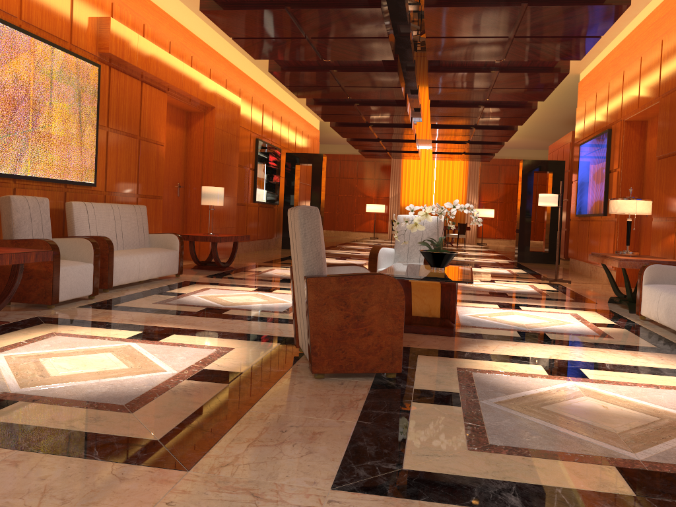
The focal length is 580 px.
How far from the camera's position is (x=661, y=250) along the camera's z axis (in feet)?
24.1

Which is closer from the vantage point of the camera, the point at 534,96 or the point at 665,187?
the point at 665,187

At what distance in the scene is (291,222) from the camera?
360 cm

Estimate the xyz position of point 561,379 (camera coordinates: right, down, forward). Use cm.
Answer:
(134, 89, 350)

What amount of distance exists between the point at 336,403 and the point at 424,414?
43 centimetres

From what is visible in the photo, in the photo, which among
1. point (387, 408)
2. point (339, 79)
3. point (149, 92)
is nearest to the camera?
point (387, 408)

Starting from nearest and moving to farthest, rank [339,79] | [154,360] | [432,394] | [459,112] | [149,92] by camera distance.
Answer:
[432,394], [154,360], [149,92], [339,79], [459,112]

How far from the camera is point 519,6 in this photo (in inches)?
251

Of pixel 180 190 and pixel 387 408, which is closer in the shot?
pixel 387 408

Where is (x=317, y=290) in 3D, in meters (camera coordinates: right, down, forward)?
(-0.11, 0.33, 3.19)

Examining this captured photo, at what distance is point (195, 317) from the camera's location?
4.94 meters

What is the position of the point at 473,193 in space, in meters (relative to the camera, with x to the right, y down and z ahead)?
(5.92, -1.59, 25.52)

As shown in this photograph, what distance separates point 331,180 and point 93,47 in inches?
786

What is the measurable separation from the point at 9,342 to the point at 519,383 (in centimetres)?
320

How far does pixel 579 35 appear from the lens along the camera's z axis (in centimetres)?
724

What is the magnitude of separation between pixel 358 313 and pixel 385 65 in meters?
7.02

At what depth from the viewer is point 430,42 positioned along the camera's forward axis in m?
7.79

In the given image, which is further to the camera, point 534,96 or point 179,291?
point 534,96

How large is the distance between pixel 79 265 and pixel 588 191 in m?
8.99

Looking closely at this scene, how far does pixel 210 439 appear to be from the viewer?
2.32 meters

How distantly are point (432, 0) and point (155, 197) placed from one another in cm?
480

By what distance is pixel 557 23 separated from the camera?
6830 millimetres

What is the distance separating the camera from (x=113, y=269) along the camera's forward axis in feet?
20.3
